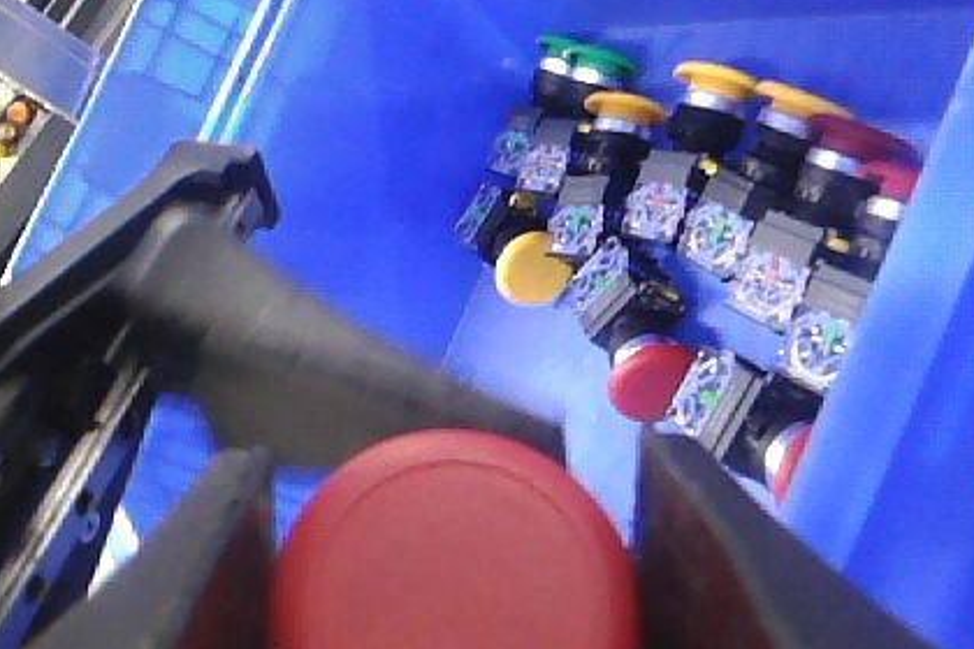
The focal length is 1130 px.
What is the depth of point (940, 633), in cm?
16.3
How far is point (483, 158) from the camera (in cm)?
61.5
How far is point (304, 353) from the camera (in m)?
0.174
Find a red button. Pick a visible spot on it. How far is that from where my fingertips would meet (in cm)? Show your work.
Where the fingertips would meet: at (456, 527), depth: about 11.7 cm
Red button: at (453, 617), depth: about 9.7 cm
Forward = object depth - fingertip depth = 9.7 - 11.7 = -2.0 cm
Right of the fingertips: about 0.0 cm
Down from the fingertips: about 0.2 cm
Straight-line distance = sqrt(forward^2 + right^2 + down^2) = sqrt((-2.0)^2 + 0.0^2 + 0.2^2) = 2.0 cm
